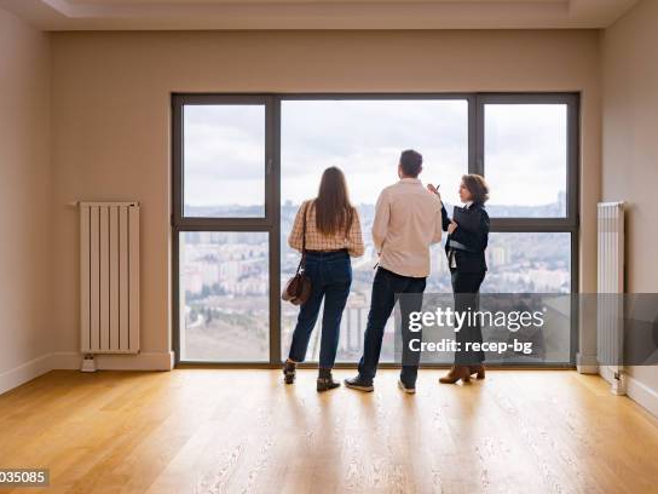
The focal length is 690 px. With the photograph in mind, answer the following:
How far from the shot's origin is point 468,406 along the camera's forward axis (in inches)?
151

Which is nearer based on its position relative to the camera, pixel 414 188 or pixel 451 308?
pixel 414 188

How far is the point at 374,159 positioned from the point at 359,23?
934 mm

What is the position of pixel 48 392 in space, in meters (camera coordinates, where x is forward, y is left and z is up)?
(4.19, 1.71, -0.89)

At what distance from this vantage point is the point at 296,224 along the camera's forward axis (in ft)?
13.8

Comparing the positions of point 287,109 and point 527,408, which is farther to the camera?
point 287,109

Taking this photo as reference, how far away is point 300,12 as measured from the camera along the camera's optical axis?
14.4 ft

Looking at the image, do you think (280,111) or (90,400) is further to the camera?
(280,111)

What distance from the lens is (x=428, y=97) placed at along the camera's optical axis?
4857 millimetres

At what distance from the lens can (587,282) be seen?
15.6 feet

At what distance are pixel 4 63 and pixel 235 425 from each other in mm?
2670

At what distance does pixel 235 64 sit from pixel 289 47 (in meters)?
0.40

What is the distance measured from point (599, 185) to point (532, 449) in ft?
7.64

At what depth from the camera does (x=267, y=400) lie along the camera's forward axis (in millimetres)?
3984

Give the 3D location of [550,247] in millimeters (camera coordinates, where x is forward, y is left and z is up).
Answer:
(4862, -1572, -4)

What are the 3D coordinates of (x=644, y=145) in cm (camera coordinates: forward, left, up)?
(397, -182, 58)

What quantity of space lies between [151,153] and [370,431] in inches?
101

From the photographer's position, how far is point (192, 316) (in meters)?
4.96

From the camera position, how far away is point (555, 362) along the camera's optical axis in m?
4.87

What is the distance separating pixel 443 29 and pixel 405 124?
0.68 meters

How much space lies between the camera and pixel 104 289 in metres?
4.79
